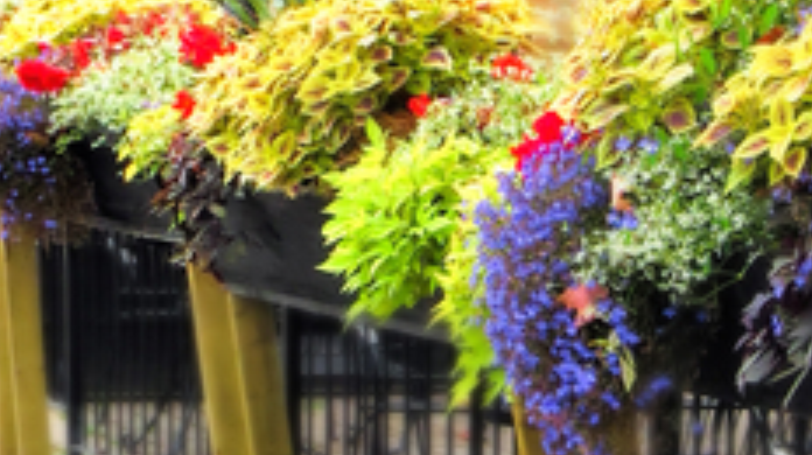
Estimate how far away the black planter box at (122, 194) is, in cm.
681.2
